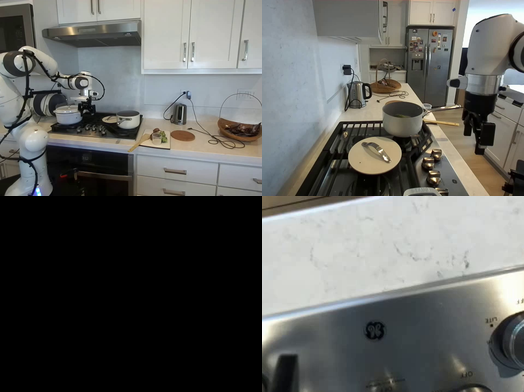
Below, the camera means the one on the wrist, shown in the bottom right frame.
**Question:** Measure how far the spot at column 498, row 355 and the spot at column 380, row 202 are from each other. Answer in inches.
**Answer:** About 5.6 in.

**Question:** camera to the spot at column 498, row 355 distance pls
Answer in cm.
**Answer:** About 32.9 cm.

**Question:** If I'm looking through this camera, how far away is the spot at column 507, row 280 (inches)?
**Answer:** About 12.5 in.

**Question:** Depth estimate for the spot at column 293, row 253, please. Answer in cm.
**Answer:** About 29.8 cm.

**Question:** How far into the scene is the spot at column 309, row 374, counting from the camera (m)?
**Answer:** About 0.308 m.

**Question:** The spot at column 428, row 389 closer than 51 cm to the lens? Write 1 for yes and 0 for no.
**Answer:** 1

